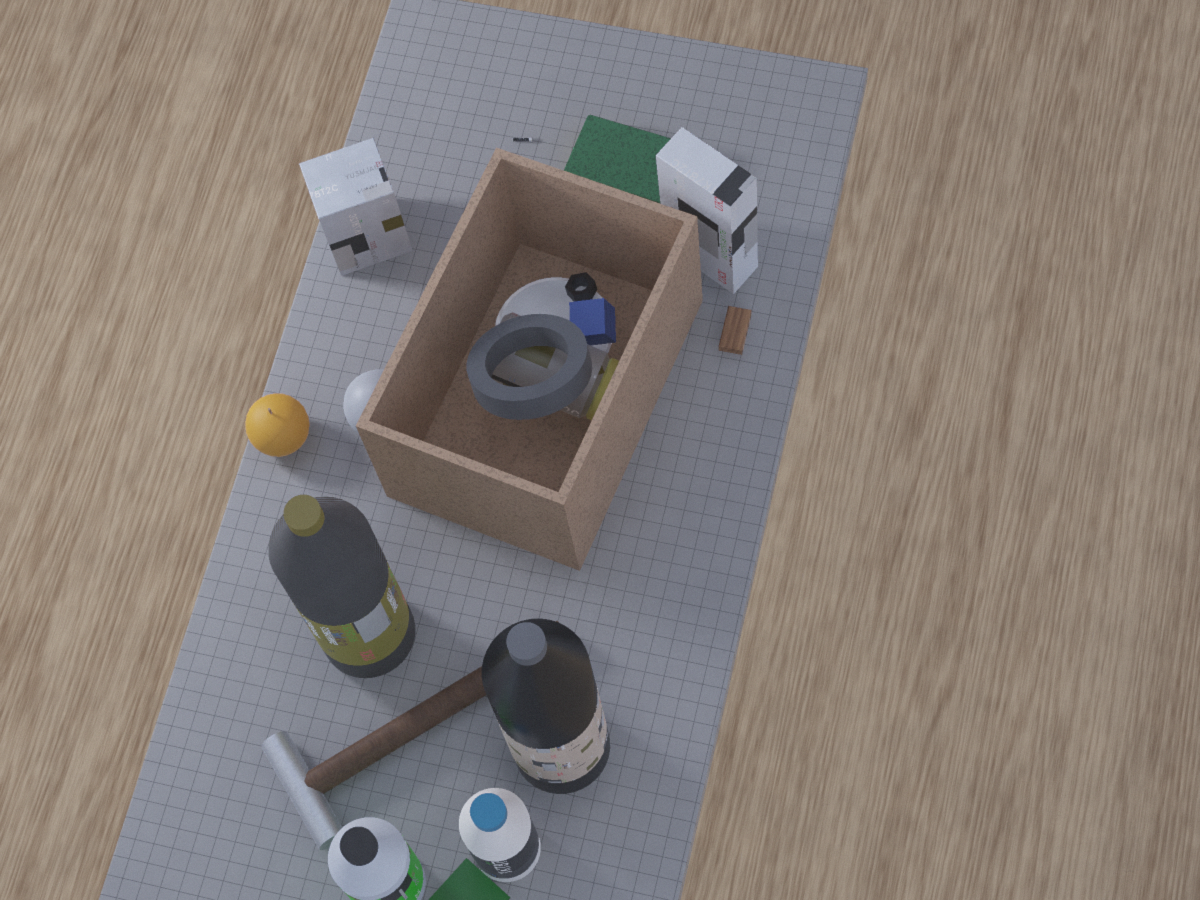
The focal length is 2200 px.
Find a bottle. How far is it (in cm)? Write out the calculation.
Location: (375, 862)
Edges: (328, 858), (417, 858)
Size in the image = 417 − 328 = 89 px
Real size ≈ 7.7 cm
Depth = focal length × real size / size in the image = 2200 × 7.7 / 89 = 190.3 cm
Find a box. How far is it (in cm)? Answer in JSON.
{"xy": [713, 205], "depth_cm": 200.1}
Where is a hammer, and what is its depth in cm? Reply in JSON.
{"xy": [359, 754], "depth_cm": 196.2}
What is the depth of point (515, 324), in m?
1.99
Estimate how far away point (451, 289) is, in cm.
201.8
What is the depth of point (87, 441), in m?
3.06
